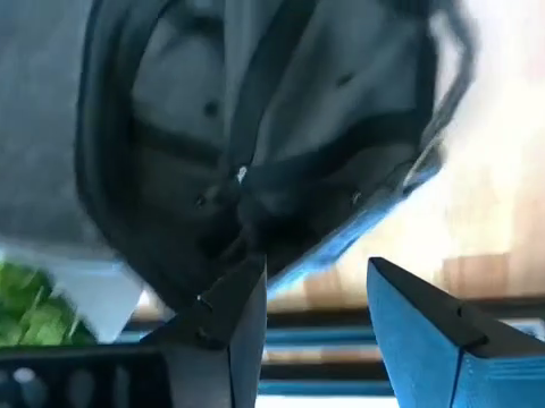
From where the picture was taken, the spot at x=153, y=167 is about 19.7 cm away.
From the look of it, the spot at x=134, y=91 is 19.4 cm from the camera.
The camera's distance to the spot at x=443, y=135 comes out to 19.3 cm.
The distance between the lens and the spot at x=426, y=238 is 22.1 cm.
